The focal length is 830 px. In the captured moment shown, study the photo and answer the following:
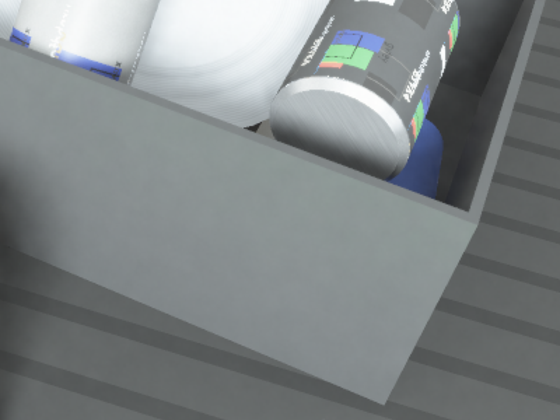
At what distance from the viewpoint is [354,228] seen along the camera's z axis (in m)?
0.39

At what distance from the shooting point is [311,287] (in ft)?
1.42

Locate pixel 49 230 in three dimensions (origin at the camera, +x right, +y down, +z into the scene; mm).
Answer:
(-138, 12, 489)

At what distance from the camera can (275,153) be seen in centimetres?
37.3

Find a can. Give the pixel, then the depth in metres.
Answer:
(368, 69), 0.397 metres

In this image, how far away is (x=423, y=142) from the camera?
1.781ft

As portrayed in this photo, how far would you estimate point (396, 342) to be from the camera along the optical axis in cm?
44.0

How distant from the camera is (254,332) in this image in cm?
48.5

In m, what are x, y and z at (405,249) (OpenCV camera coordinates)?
(0.058, 0.018, 0.387)

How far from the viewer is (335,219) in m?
0.39

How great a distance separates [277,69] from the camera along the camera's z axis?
49.5cm
